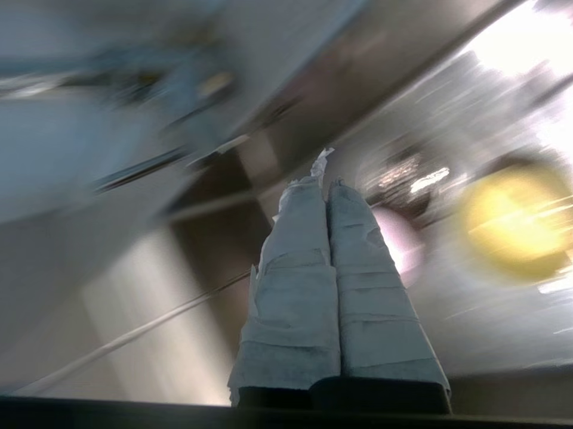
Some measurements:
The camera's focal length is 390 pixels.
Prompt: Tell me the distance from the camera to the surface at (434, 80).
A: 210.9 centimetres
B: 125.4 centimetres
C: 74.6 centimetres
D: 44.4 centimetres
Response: D

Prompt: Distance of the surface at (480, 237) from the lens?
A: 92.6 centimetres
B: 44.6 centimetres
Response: B

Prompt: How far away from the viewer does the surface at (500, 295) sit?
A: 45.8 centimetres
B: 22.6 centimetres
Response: A

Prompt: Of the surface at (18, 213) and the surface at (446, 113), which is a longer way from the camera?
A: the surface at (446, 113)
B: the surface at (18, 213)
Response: B

